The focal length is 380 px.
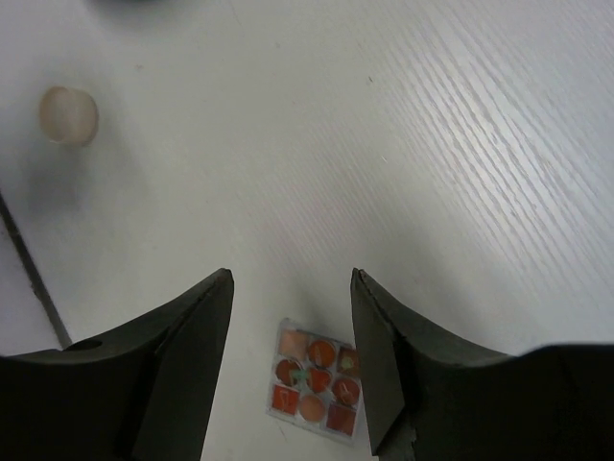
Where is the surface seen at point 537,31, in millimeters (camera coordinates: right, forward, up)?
(127, 204, 113)

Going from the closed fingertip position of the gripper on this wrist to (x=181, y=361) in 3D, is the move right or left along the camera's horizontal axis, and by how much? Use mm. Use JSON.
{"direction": "left", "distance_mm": 24}

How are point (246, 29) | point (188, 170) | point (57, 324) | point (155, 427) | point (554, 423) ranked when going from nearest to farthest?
point (554, 423)
point (155, 427)
point (246, 29)
point (188, 170)
point (57, 324)

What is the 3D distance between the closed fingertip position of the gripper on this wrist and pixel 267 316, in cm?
13.2

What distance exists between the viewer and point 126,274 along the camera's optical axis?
0.316m

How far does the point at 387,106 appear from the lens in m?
0.234

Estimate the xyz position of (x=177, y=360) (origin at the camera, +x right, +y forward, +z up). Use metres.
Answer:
(-0.031, 0.088, -0.029)

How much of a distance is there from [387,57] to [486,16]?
0.058 metres

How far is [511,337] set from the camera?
0.219 meters

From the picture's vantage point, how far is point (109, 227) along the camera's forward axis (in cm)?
31.9

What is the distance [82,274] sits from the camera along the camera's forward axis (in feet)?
1.094

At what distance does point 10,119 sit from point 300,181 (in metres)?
0.303

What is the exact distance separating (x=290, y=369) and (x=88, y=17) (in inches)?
12.96

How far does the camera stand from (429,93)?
22.5 centimetres

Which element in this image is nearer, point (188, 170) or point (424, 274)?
point (424, 274)

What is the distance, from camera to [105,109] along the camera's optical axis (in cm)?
31.2

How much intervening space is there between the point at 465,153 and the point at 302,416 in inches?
8.12

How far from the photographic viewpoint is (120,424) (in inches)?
2.51

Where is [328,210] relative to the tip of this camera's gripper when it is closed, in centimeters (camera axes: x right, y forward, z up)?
(2.1, 10.2, 3.3)

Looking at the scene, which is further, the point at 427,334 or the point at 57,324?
the point at 57,324

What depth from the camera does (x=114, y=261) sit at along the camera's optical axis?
12.57 inches

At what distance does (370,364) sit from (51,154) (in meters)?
0.357

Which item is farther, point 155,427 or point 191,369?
point 191,369

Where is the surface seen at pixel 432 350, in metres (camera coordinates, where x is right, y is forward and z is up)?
(0.025, 0.074, -0.022)

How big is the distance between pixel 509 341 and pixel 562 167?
10.3 centimetres

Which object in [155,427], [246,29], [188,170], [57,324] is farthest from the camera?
[57,324]

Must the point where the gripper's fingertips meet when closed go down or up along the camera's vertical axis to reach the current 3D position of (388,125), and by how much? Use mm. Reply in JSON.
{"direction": "up", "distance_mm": 86}
